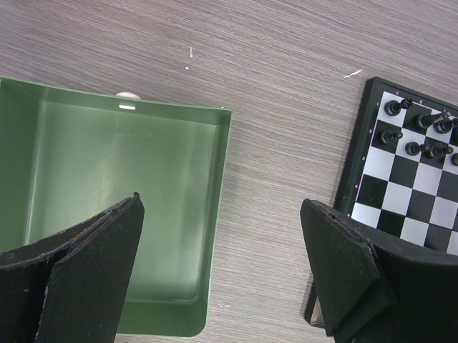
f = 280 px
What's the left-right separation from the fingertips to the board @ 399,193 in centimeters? Right: 19.5 cm.
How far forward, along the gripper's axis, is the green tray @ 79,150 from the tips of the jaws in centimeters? Around 11.4 cm.
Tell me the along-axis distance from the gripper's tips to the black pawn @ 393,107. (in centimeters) Around 17.0 cm.
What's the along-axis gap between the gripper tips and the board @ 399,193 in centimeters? Around 9.9 cm.
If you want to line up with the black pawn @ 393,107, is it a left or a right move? Right.
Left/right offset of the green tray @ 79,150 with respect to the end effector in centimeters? Left: 14.5 cm.
